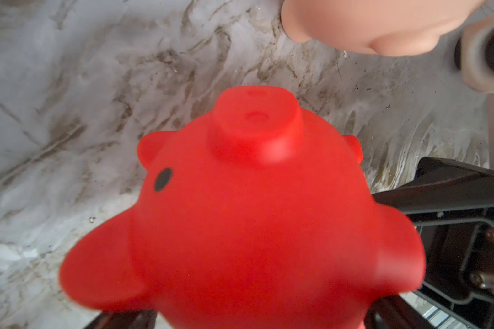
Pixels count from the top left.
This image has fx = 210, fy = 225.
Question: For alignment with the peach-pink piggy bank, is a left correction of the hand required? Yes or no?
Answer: no

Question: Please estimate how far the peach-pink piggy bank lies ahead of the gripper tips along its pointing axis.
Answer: 39 mm

